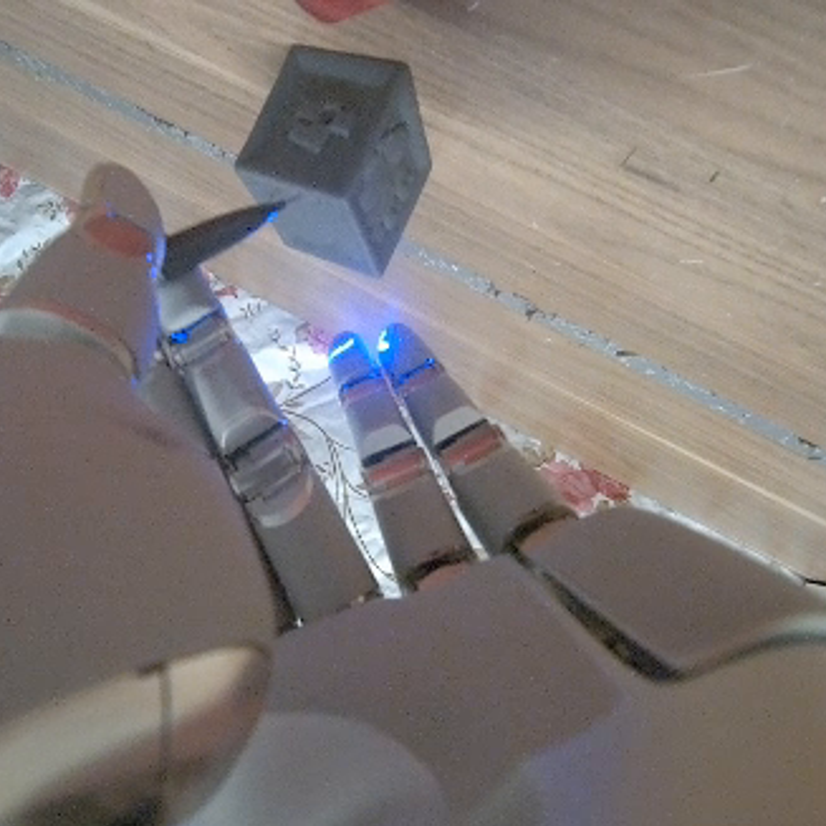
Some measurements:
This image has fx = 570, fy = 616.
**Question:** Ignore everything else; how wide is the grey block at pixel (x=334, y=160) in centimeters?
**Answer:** about 7.2 cm

